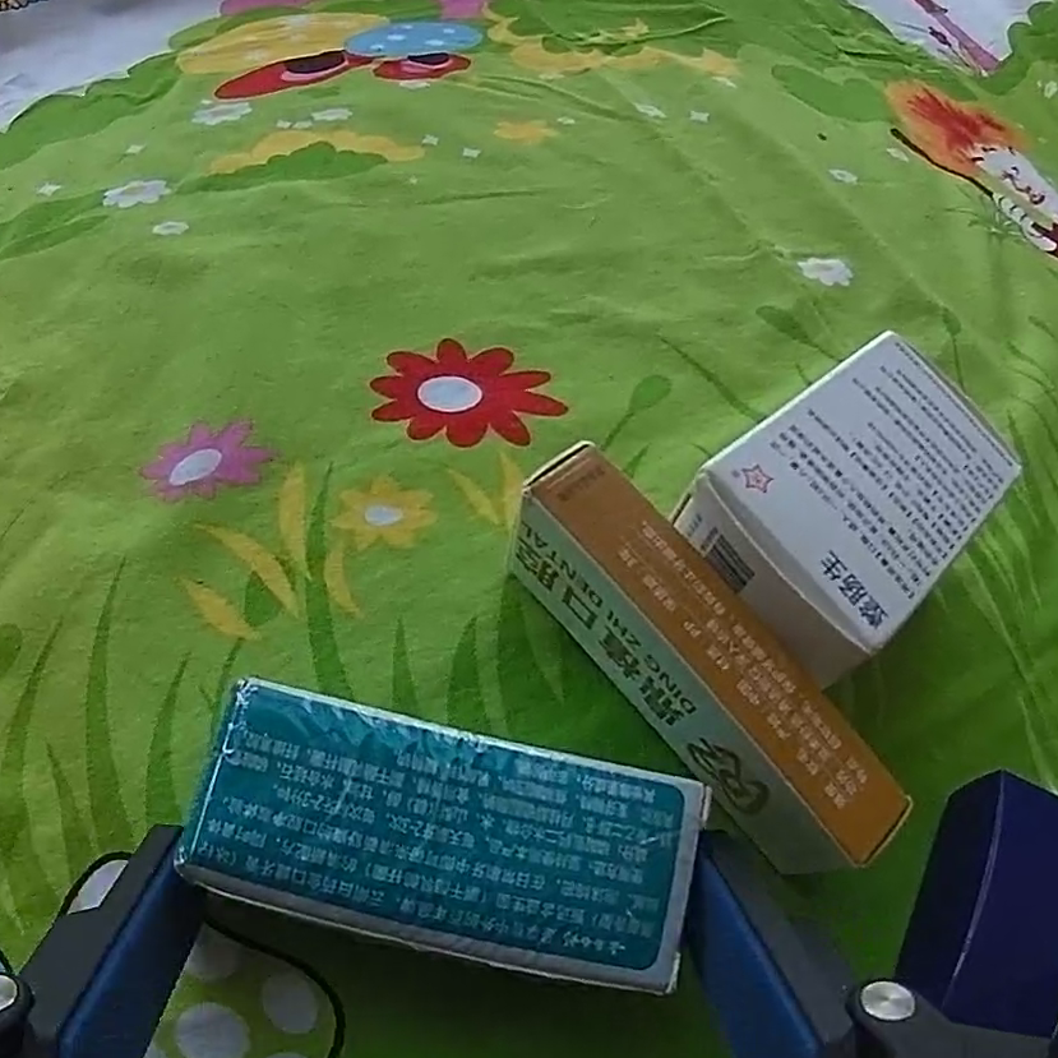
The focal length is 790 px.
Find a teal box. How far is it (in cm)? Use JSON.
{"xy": [442, 849], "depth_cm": 10.1}
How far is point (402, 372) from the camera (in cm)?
17.1
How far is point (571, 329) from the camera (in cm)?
17.9
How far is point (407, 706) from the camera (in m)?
0.138
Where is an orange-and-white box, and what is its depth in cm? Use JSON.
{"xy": [691, 659], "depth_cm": 11.1}
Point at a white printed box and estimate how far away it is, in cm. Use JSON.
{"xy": [853, 499], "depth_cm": 11.3}
